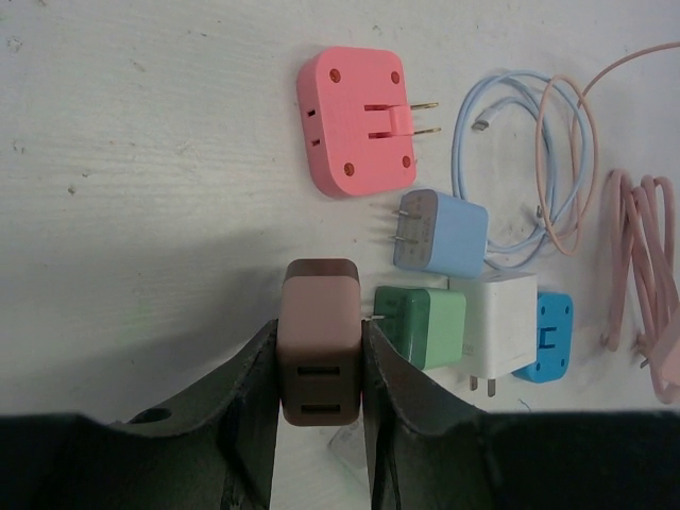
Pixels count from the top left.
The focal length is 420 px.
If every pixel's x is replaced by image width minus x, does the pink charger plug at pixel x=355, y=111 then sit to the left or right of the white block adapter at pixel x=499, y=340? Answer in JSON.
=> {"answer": "right"}
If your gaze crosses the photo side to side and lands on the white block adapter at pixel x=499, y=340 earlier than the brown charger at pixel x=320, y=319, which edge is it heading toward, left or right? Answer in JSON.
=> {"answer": "left"}
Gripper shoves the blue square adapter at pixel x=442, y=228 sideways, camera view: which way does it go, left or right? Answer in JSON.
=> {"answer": "right"}
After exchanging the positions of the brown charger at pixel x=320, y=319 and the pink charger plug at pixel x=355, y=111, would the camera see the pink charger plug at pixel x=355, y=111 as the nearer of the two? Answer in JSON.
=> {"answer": "yes"}
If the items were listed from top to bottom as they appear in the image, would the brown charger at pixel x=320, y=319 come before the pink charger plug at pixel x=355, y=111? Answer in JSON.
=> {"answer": "no"}
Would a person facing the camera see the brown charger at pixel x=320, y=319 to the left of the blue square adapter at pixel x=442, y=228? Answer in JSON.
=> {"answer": "no"}
